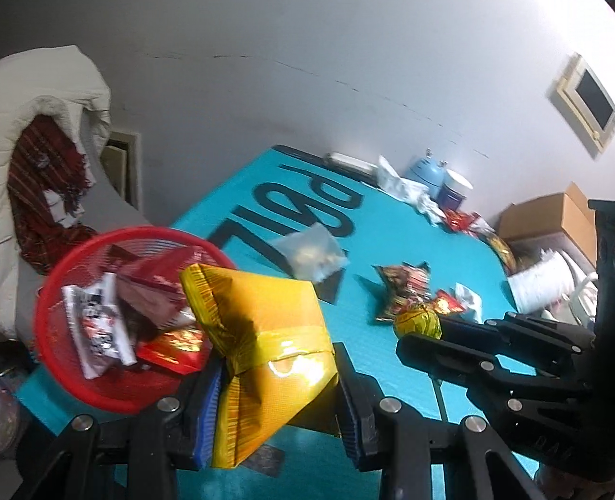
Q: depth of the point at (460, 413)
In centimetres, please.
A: 26.4 centimetres
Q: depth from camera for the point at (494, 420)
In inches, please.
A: 3.4 inches
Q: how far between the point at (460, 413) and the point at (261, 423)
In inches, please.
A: 11.8 inches
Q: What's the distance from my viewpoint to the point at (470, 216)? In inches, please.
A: 23.1 inches
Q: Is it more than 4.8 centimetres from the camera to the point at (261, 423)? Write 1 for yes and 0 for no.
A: 1
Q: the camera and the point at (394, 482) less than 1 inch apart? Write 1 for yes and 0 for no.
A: 0
